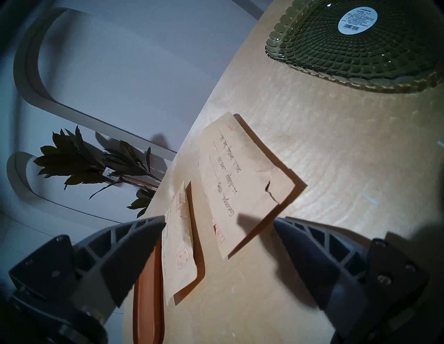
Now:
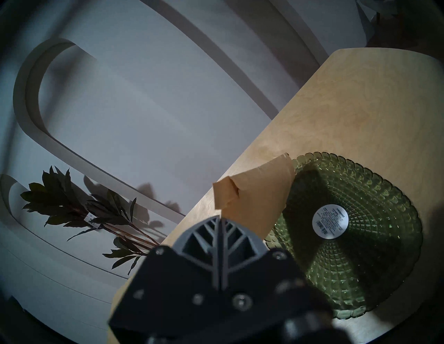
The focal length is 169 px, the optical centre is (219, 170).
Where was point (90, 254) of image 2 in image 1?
[117, 212]
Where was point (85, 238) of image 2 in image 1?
[107, 195]
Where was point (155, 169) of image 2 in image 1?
[164, 117]
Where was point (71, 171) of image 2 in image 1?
[80, 128]
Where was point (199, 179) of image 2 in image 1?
hidden
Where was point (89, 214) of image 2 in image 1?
[107, 168]
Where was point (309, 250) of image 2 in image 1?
[343, 50]
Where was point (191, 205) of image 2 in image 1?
hidden
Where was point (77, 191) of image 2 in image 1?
[92, 149]
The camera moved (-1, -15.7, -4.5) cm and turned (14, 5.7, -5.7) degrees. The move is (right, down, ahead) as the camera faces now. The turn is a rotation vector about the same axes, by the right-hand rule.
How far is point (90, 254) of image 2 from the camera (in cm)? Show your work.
In image 1: (117, 212)
Lens distortion: too large to triangulate
Estimated depth ≈ 178.0 cm
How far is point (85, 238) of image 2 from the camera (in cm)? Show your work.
In image 1: (107, 195)
Lens distortion: too large to triangulate
Estimated depth ≈ 168.0 cm
